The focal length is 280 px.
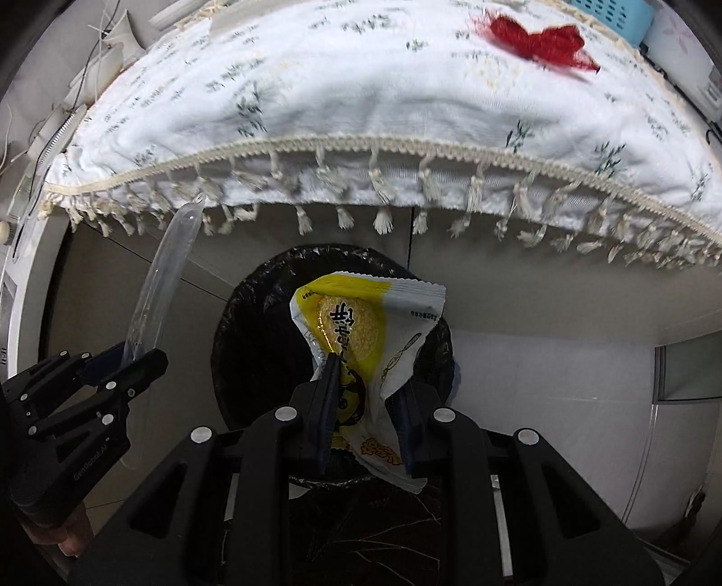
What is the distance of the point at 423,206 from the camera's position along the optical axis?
17.5 cm

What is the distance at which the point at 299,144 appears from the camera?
136 millimetres

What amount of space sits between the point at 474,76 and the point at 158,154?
0.21 metres

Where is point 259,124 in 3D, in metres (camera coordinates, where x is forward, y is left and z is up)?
(0.127, 0.061, 0.096)

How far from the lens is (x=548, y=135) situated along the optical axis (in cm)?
10.3

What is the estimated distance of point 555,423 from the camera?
0.76m

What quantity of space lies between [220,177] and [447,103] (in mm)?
157

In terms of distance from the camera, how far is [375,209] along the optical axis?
0.20 meters

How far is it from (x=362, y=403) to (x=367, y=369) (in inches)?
0.63

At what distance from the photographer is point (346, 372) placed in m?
0.12

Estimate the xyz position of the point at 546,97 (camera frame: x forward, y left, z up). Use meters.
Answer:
(0.093, -0.091, 0.100)

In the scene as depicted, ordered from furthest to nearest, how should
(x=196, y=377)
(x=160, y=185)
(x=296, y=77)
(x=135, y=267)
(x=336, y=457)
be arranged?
(x=196, y=377), (x=135, y=267), (x=336, y=457), (x=160, y=185), (x=296, y=77)

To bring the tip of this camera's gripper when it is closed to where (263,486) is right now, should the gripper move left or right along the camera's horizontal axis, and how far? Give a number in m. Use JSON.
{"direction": "left", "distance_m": 0.025}

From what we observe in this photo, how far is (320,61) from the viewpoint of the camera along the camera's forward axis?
0.11 metres

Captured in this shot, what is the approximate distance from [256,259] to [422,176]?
36.3cm

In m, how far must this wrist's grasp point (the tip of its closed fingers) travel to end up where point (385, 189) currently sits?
0.11

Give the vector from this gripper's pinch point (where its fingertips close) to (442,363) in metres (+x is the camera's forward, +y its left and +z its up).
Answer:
(0.136, -0.074, -0.033)

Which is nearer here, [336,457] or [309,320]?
[309,320]

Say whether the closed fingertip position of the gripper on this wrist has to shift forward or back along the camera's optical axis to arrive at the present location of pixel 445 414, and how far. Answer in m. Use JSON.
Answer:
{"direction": "back", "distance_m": 0.051}

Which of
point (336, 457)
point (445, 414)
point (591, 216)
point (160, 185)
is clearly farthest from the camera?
point (336, 457)

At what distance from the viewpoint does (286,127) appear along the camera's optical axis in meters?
0.12

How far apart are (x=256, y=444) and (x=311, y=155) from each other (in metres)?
0.15

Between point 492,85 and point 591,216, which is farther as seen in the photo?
point 591,216

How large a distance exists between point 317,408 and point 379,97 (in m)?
0.14

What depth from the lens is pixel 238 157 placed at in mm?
147

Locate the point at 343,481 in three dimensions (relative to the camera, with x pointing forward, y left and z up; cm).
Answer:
(24.6, 2.6, -19.8)

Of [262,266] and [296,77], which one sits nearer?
[296,77]
